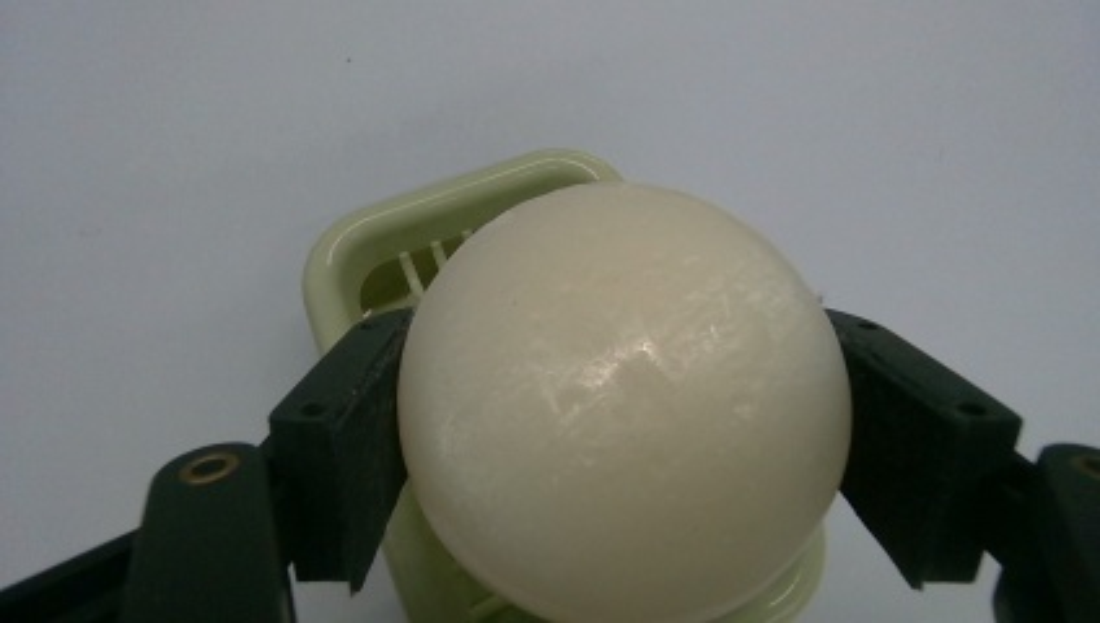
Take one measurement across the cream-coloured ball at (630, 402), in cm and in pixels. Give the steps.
Physical size ≈ 6.1 cm
Edge pixels: (400, 402), (847, 402)
Size in pixels = 847 − 400 = 447 px
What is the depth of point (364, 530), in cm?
7.3
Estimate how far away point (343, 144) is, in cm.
18.5
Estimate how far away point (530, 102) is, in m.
0.197
